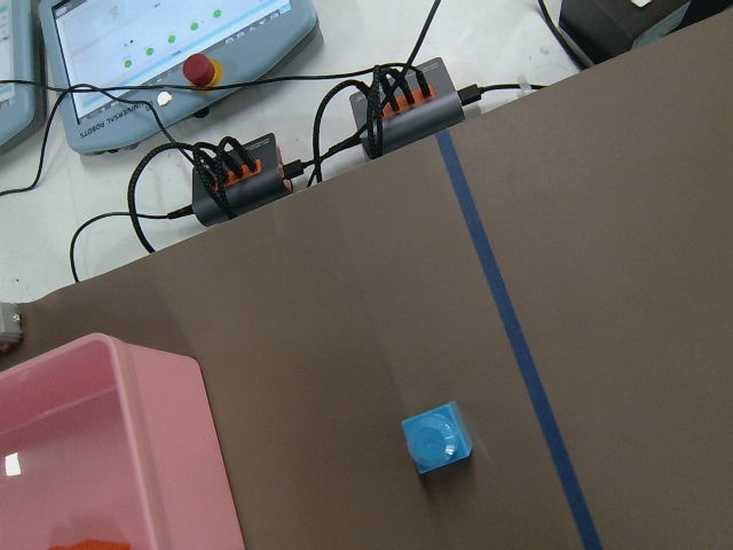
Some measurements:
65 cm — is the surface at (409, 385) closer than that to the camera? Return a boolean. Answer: true
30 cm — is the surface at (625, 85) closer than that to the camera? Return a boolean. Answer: false
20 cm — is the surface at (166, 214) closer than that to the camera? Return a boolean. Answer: false
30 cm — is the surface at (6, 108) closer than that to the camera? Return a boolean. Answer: false
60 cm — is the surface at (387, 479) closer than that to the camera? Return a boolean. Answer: true
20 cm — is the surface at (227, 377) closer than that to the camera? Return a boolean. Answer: false
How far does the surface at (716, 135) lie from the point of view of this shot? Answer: 33.7 cm
